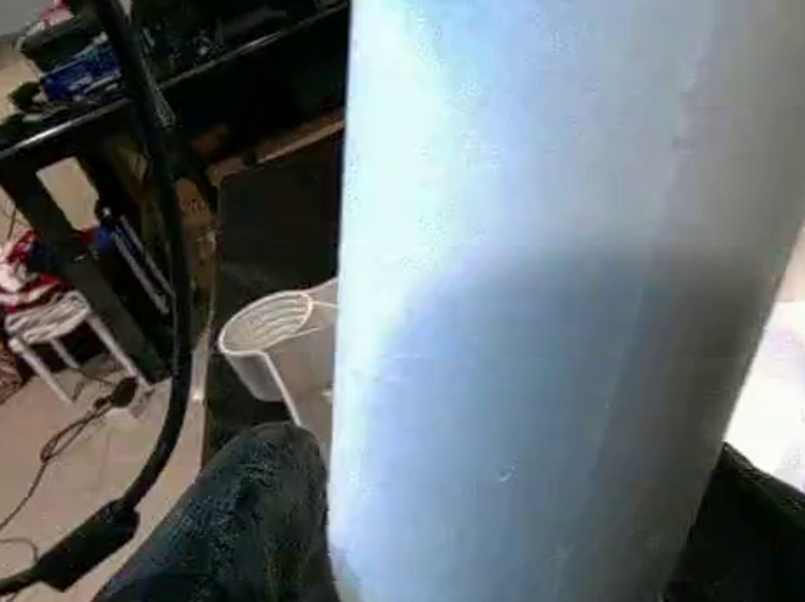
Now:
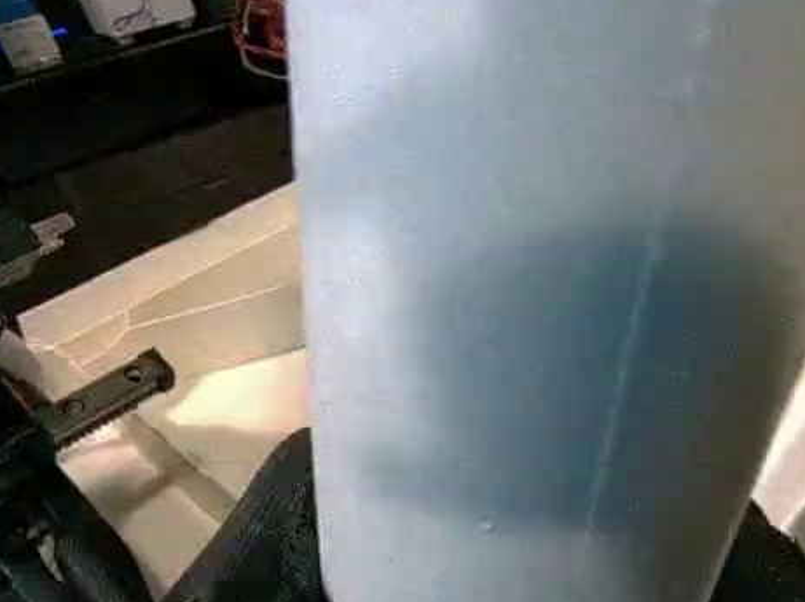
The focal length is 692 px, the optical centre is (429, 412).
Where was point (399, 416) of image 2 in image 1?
moved
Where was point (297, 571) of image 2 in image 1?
on the gripper
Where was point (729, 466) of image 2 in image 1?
on the gripper
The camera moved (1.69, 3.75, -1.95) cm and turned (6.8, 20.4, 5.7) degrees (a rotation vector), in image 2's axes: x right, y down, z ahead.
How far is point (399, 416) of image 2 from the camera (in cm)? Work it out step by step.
Same point in image 1: it moved, so can't triangulate
Estimated depth: about 5.3 cm
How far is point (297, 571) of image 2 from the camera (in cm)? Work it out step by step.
Same point in image 1: it moves with the camera, so can't triangulate
Estimated depth: about 7.2 cm
